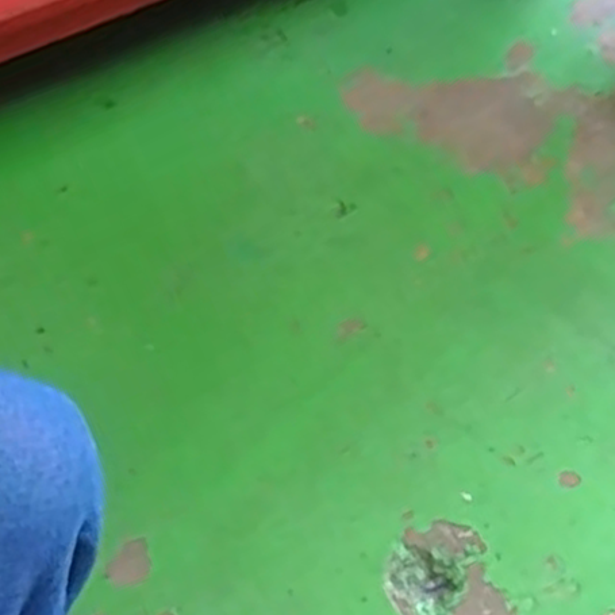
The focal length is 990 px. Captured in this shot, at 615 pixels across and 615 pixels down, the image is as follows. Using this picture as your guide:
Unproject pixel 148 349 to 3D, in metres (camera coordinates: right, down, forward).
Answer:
(-0.161, 0.042, 1.009)

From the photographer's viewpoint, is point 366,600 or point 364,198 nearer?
point 366,600

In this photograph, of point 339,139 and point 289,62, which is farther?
point 289,62

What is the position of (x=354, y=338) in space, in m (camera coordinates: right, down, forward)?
(0.048, 0.031, 1.003)

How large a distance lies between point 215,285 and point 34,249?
0.215 meters

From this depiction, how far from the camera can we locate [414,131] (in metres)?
1.197

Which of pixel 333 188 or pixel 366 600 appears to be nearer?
pixel 366 600

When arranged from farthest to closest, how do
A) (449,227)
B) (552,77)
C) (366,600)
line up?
1. (552,77)
2. (449,227)
3. (366,600)

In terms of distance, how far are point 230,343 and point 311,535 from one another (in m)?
0.235

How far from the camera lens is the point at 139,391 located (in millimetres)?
983

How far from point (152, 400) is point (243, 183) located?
28.6 centimetres

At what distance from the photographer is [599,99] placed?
47.73 inches

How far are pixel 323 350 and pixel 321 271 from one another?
0.351 feet

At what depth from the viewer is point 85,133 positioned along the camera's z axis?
4.120 feet

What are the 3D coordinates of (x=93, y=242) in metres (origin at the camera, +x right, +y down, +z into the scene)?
(-0.234, -0.072, 1.092)

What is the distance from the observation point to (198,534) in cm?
87.5

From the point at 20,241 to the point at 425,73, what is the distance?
55.3 cm

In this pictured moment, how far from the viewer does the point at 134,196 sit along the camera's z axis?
1139 mm

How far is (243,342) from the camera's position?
1019 mm

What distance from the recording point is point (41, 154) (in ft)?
4.105

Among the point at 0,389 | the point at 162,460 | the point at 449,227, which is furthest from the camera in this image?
the point at 449,227

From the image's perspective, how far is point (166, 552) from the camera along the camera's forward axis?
0.866 m

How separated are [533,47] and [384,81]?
20.4 cm
